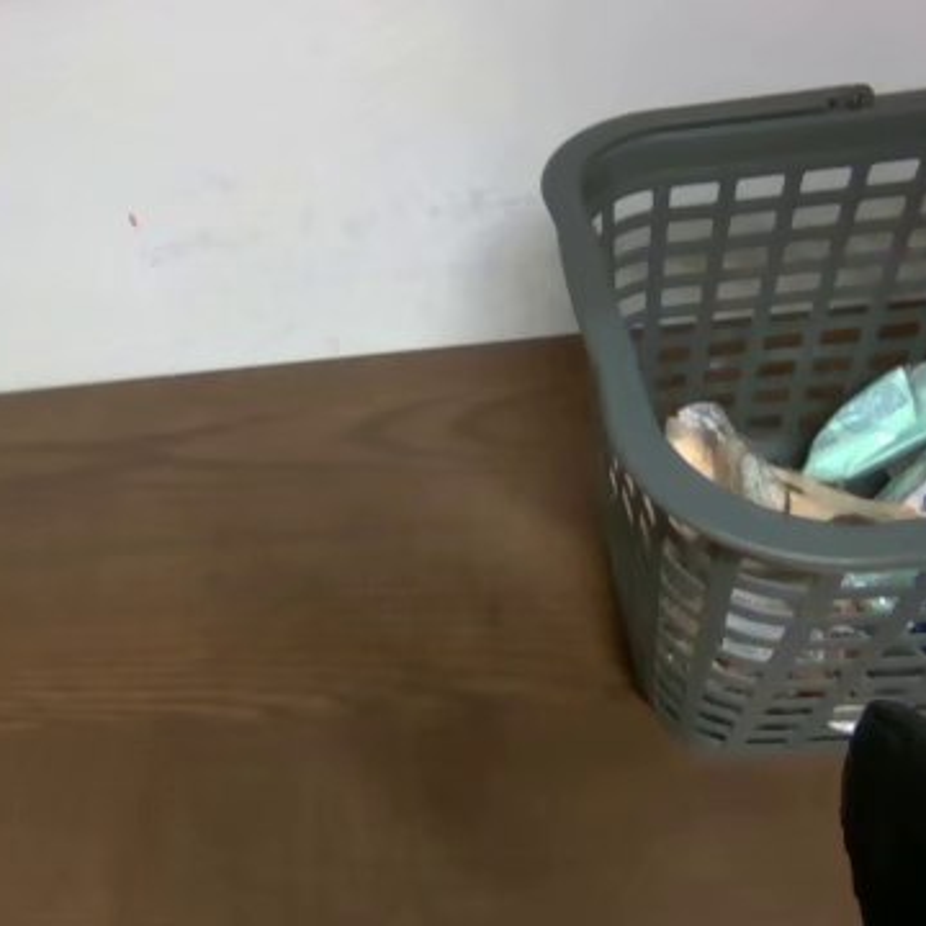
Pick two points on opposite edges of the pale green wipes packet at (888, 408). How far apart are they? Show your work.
Physical span ≈ 4.7 cm
Opposite edges: (874, 383), (911, 451)
Span in pixels = √((911 - 874)² + (451 - 383)²) = 77 px
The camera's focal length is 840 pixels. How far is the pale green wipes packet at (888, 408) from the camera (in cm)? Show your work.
Depth = focal length · physical span / span in pixels = 840 · 4.7 / 77 = 51.3 cm
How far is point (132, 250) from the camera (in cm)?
69.4
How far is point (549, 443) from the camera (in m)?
0.68
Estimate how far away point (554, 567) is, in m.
0.60
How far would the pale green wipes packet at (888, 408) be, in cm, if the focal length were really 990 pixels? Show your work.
Depth = focal length · physical span / span in pixels = 990 · 4.7 / 77 = 60.4 cm
